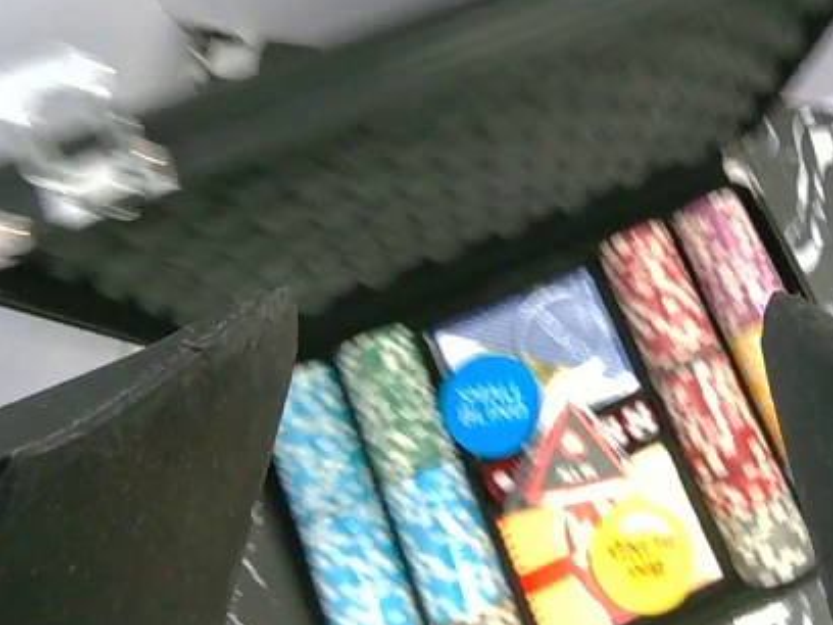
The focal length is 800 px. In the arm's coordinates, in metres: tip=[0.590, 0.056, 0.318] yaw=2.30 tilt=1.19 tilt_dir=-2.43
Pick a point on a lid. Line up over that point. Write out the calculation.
Lid: pixel (472, 143)
Going straight down, the gripper lands at: (511, 414)
Offset right in the picture ≈ -0.018 m
Offset up in the picture ≈ 0.085 m
Picture right, in the arm's axes = (cos(yaw), sin(yaw)) = (cos(2.30), sin(2.30)) = (-0.666, 0.746)
Picture up, in the arm's axes = (-sin(yaw), cos(yaw)) = (-0.746, -0.666)
Move = offset right × picture right + offset up × picture up = -0.018 × (-0.666, 0.746) + 0.085 × (-0.746, -0.666) = (-0.051, -0.070) m
Goal = tip + move = (0.590, 0.056) + (-0.051, -0.070) = (0.539, -0.014) m
Length of the move = √((-0.051)² + (-0.070)²) = 0.087 m
Lined up already (within 0.02 m)? 0.087 ≥ 0.02, so no
